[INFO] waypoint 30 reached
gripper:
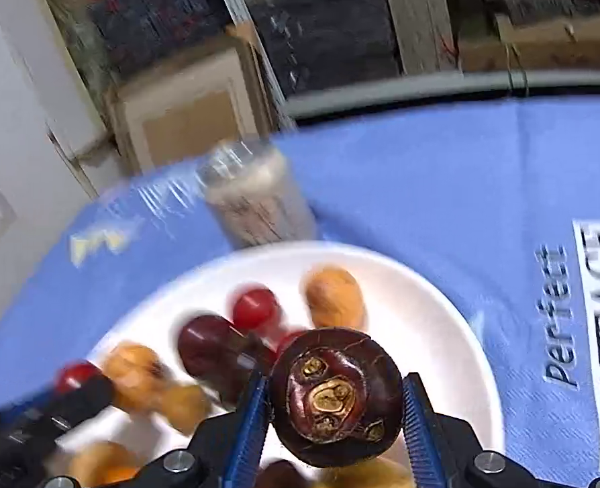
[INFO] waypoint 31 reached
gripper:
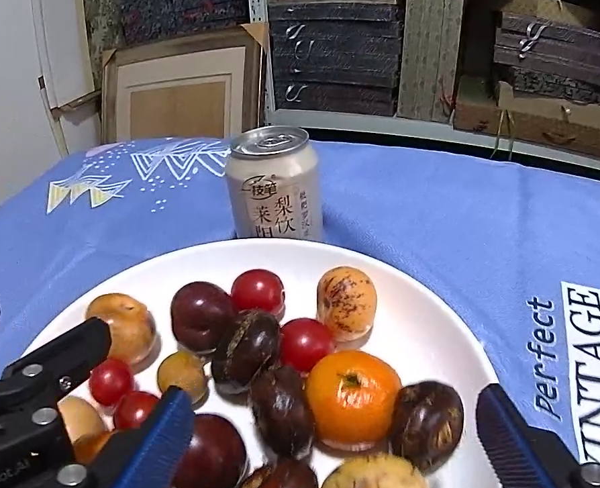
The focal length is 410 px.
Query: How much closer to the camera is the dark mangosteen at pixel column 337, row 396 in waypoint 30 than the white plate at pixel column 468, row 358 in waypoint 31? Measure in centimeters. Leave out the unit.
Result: 7.6
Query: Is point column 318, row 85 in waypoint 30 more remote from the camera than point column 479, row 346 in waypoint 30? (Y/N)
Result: Y.
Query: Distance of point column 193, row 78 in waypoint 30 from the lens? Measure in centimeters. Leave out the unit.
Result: 119.9
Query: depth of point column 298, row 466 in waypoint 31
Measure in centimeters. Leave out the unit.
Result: 13.6
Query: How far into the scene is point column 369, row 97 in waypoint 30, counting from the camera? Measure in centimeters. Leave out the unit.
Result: 117.0
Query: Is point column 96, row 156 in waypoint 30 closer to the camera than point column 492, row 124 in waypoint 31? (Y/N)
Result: N.
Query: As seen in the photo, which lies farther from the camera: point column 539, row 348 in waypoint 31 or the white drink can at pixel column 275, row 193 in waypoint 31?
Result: white drink can at pixel column 275, row 193 in waypoint 31
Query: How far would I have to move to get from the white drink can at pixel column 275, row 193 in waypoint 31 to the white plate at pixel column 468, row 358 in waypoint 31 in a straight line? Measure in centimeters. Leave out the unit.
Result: 15.3
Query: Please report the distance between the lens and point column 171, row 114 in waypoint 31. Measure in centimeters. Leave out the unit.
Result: 125.3
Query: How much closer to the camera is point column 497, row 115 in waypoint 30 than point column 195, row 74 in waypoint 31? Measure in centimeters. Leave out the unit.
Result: 83.3
